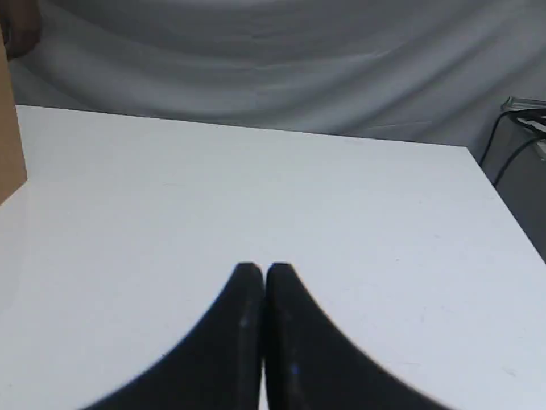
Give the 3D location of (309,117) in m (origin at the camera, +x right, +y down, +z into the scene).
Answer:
(0.102, -0.248, 1.452)

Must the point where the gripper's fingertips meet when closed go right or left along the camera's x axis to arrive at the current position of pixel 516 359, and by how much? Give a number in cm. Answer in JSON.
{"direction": "right", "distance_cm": 18.3}

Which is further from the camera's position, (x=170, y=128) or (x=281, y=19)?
(x=281, y=19)

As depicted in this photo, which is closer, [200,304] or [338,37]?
[200,304]

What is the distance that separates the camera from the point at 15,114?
1.609 ft

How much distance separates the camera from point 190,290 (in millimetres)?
428

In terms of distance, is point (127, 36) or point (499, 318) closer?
point (499, 318)

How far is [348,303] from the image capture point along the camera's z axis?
0.434 m

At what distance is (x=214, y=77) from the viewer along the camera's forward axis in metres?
1.338

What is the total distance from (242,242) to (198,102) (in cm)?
95.4

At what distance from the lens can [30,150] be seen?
609 millimetres

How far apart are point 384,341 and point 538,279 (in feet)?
0.622

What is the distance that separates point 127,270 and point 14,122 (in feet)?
0.622

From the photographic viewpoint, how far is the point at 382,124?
150.6cm

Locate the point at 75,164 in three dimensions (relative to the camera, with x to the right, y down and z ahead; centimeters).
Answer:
(-22.7, -4.7, 59.1)

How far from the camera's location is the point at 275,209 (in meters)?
0.552

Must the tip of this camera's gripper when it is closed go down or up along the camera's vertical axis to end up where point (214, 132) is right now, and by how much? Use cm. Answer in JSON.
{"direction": "up", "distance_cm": 12.2}

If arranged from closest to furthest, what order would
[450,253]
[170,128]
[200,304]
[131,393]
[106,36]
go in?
[131,393]
[200,304]
[450,253]
[170,128]
[106,36]

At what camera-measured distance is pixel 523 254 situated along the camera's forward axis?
0.526 metres

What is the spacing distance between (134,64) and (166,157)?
29.84 inches

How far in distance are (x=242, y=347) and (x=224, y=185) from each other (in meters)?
0.508

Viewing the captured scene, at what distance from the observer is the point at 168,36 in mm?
1246

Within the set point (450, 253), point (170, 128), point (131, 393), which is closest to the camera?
point (131, 393)

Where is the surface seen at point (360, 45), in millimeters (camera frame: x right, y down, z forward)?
(232, -420, 1346)

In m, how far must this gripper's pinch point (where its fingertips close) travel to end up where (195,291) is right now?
0.314

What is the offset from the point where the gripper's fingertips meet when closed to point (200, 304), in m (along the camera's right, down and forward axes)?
(-0.055, 0.057, 0.292)

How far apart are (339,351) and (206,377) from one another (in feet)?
0.068
